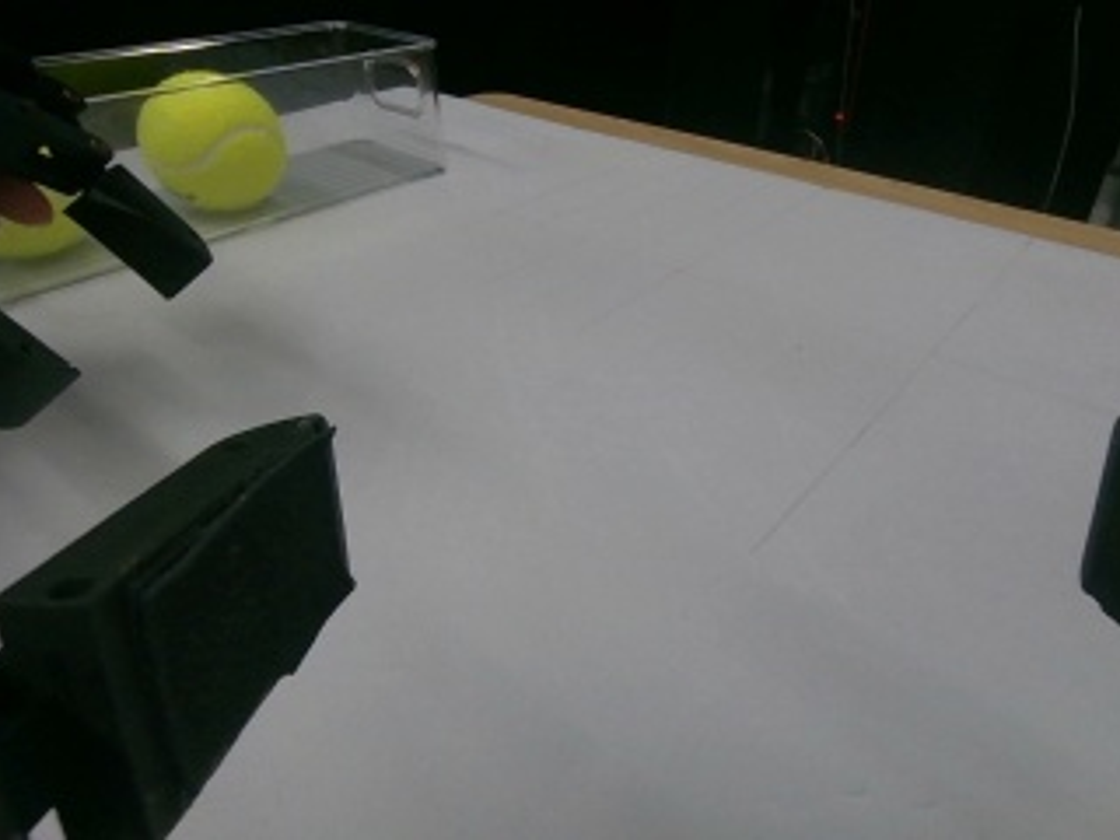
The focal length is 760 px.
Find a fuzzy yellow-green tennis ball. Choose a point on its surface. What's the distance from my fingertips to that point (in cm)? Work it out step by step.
Where the fingertips would meet: pixel (709, 464), depth ≈ 11.2 cm
Fuzzy yellow-green tennis ball: pixel (211, 131), depth ≈ 35.0 cm
Forward = object depth - fingertip depth = 35.0 - 11.2 = 23.8 cm
Right of the fingertips ≈ -21.1 cm
Down from the fingertips ≈ -14.0 cm
Straight-line distance = √(forward² + right² + down²) = √(23.8² + (-21.1)² + (-14.0)²) = 34.8 cm
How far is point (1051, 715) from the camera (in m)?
0.169
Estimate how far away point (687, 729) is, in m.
0.165
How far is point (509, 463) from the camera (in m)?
0.237
